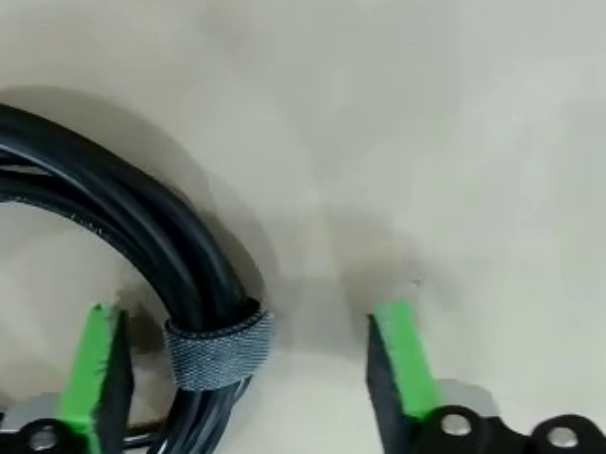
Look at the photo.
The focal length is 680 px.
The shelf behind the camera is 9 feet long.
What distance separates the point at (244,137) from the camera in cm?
14.2

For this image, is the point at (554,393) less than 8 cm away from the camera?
no

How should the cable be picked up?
Gently, around the strapped bundle.

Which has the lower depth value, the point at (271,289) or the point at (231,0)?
point at (231,0)

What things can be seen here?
A coiled black cable, a grey fabric strap and two green-and-black gripper fingers are in view.

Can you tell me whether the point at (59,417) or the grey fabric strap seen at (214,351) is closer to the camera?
point at (59,417)

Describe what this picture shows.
A gripper's two fingers are open over a pale surface, with a bundled black cable between them on the left side.

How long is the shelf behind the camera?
The shelf behind the camera is 9 feet long.

